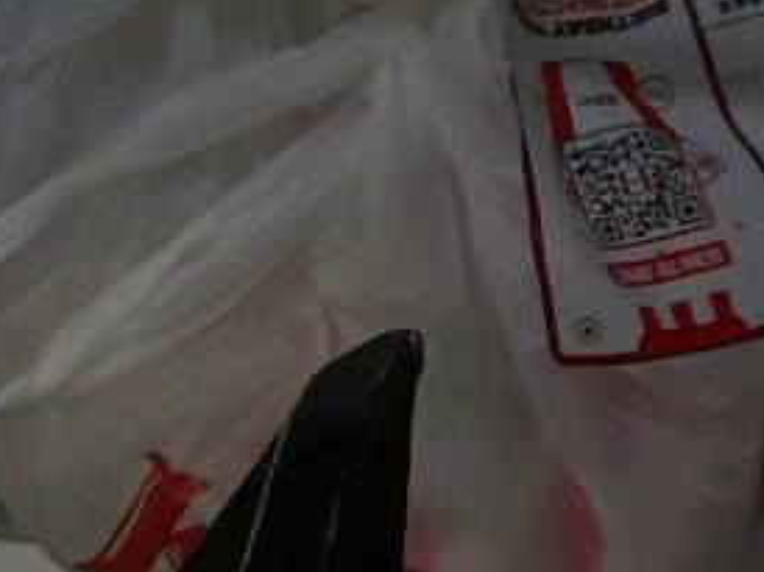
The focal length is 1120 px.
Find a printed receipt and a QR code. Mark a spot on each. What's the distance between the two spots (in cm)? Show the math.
Printed receipt: pixel (737, 143), depth ~ 24.3 cm
QR code: pixel (639, 193), depth ~ 23.2 cm
Offset in the image plane ~ 2.5 cm
Depth offset = 24.3 - 23.2 = 1.1 cm
Straight-line distance = sqrt(offset in the image plane**2 + depth offset**2) = sqrt(2.5**2 + 1.1**2) = 2.7 cm
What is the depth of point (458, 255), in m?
0.226
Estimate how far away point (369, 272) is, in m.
0.230
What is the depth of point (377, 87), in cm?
23.5
